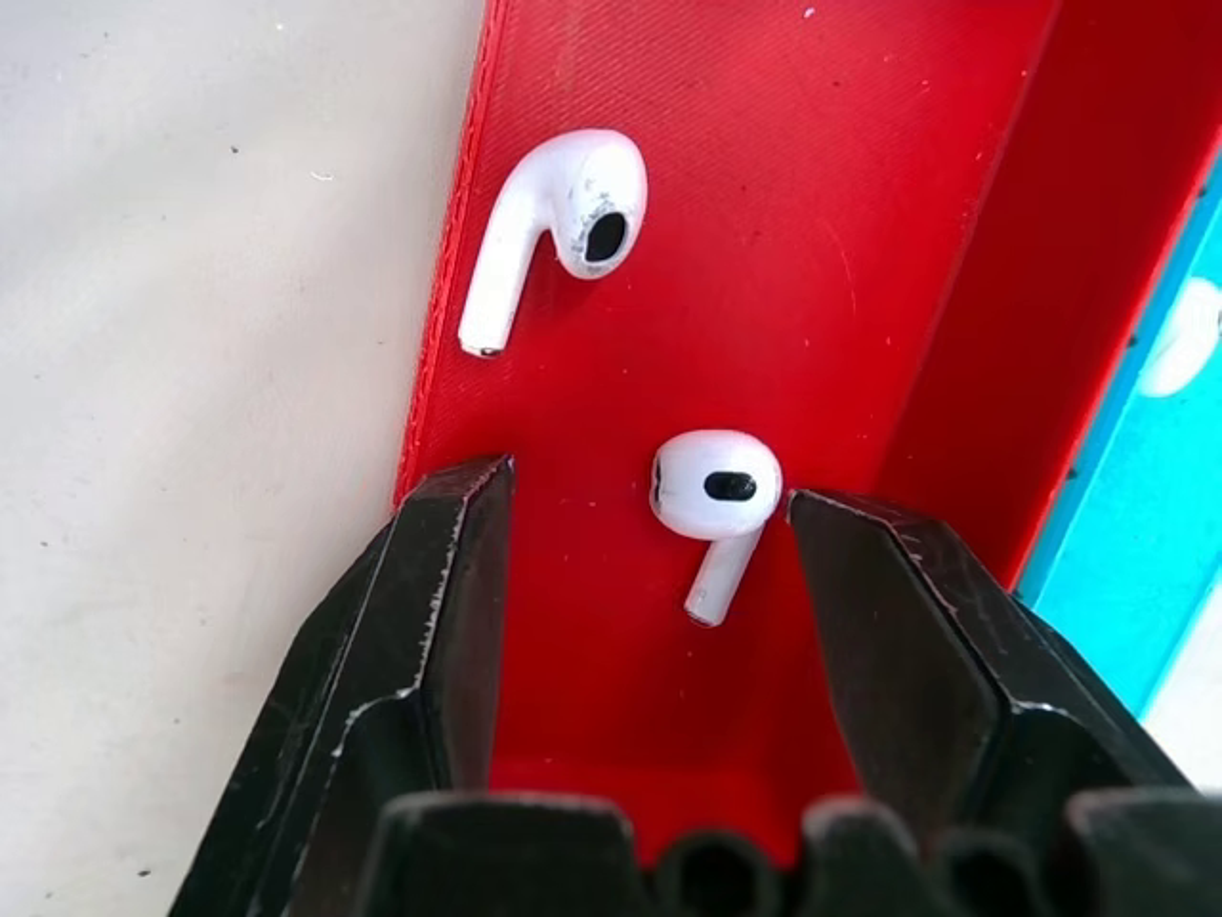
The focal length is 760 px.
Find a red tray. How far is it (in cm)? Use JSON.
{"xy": [825, 295], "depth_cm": 10.5}
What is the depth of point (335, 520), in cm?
10.0
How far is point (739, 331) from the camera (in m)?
0.104
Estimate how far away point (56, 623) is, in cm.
9.9
